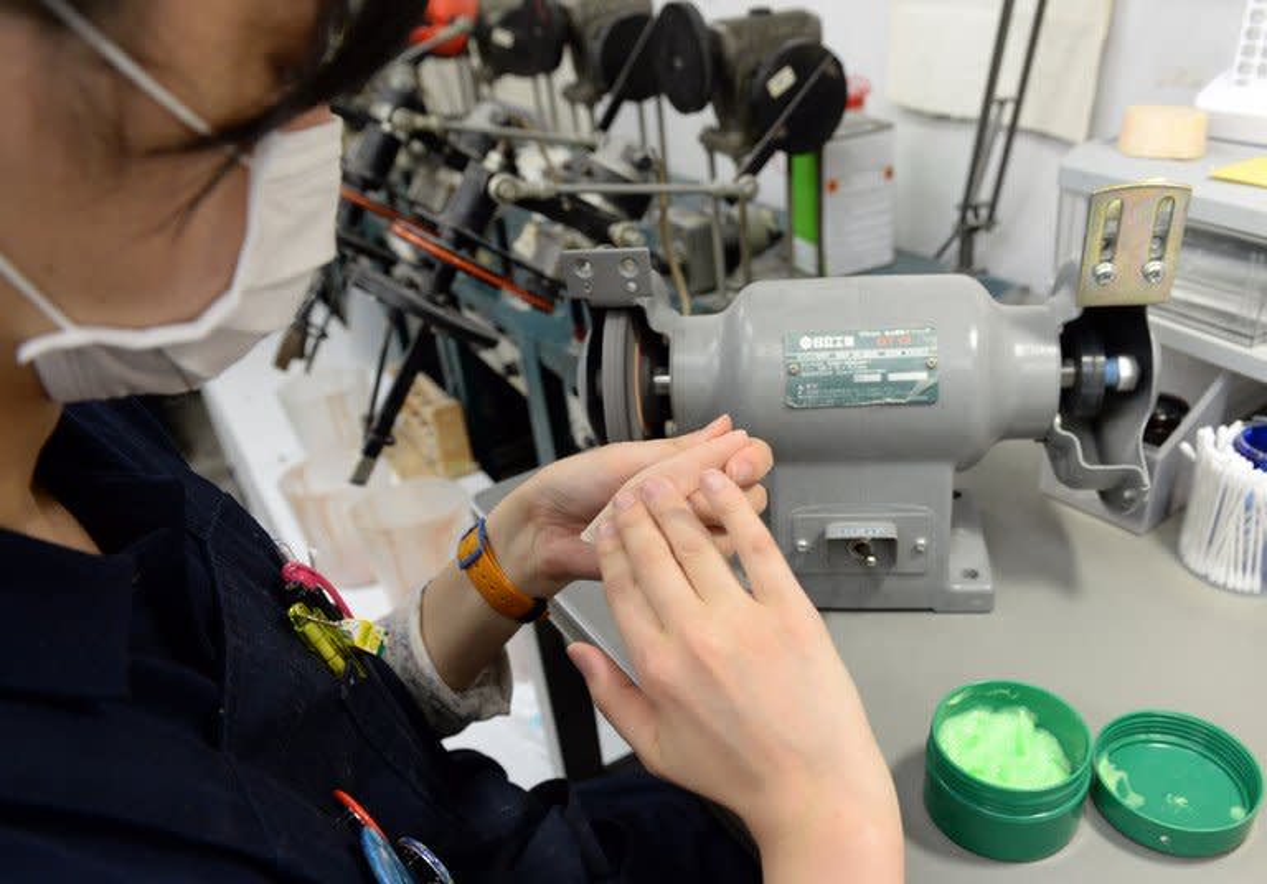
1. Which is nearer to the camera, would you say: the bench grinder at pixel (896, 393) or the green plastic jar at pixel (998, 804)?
green plastic jar
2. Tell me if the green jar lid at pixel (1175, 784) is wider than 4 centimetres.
yep
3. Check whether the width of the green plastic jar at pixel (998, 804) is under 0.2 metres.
yep
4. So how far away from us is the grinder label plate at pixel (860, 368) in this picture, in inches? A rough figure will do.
26
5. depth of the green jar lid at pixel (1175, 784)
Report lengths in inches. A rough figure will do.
23
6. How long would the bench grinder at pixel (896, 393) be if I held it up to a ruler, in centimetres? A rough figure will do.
32
